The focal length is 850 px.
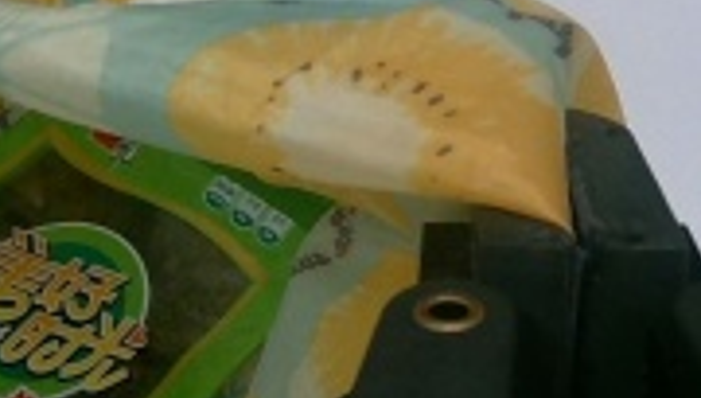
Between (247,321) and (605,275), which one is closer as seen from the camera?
(605,275)

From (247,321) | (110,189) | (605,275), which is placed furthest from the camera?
(110,189)

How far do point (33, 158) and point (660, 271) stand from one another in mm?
220

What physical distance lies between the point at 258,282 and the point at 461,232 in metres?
0.15

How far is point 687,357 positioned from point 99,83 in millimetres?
82

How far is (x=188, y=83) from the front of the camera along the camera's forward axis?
107 mm

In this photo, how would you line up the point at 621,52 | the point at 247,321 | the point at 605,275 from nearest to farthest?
the point at 605,275 → the point at 247,321 → the point at 621,52

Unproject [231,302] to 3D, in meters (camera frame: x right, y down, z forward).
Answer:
(-0.031, 0.027, 0.234)

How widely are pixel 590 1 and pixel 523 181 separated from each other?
0.25 meters

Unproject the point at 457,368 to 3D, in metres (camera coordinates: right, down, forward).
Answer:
(0.008, 0.013, 0.066)

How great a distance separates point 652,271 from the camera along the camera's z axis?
3.05 inches

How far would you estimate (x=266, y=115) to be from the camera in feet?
0.33

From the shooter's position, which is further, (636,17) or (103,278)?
(636,17)

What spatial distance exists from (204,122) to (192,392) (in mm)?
130

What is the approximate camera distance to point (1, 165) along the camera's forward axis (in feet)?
0.85

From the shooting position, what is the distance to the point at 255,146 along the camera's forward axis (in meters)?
0.10

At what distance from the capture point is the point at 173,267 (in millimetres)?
241

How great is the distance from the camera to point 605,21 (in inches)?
11.99

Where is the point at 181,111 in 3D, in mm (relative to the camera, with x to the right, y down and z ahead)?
(-20, -11, 107)

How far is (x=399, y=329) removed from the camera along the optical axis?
71 millimetres

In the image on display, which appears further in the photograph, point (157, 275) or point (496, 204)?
point (157, 275)

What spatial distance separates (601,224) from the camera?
0.268ft
